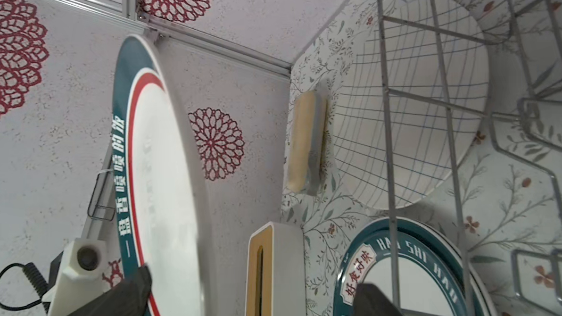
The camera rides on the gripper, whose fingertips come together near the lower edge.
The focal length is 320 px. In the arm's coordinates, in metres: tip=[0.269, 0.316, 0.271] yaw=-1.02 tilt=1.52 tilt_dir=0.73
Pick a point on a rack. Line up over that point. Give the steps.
Rack: at (557, 96)
Going straight down, the gripper lands at: (243, 302)
Offset right in the picture ≈ 0.040 m
Offset up in the picture ≈ 0.160 m
Picture right, in the arm's axes = (cos(yaw), sin(yaw)) = (cos(-1.02), sin(-1.02)) = (0.523, -0.852)
Picture up, in the arm's axes = (-sin(yaw), cos(yaw)) = (0.852, 0.523)
Move = offset right * picture right + offset up * picture up = 0.040 * (0.523, -0.852) + 0.160 * (0.852, 0.523) = (0.157, 0.050) m
Target = tip + move = (0.269, 0.316) + (0.157, 0.050) = (0.426, 0.366) m
Length of the move = sqrt(0.157^2 + 0.050^2) = 0.165 m
Lined up to begin with (within 0.02 m)? 0.165 >= 0.02, so no
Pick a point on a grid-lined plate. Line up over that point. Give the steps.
Grid-lined plate: at (421, 155)
Going straight down, the gripper lands at: (243, 302)
Offset right in the picture ≈ -0.077 m, ignoring height (the point only appears right of the landing spot because of the viewpoint)
Offset up in the picture ≈ 0.213 m
Picture right, in the arm's axes = (cos(yaw), sin(yaw)) = (cos(-1.02), sin(-1.02)) = (0.523, -0.852)
Picture up, in the arm's axes = (-sin(yaw), cos(yaw)) = (0.852, 0.523)
Move = offset right * picture right + offset up * picture up = -0.077 * (0.523, -0.852) + 0.213 * (0.852, 0.523) = (0.141, 0.177) m
Target = tip + move = (0.269, 0.316) + (0.141, 0.177) = (0.410, 0.493) m
Length of the move = sqrt(0.141^2 + 0.177^2) = 0.226 m
Lined up to begin with (within 0.02 m)? 0.226 >= 0.02, so no
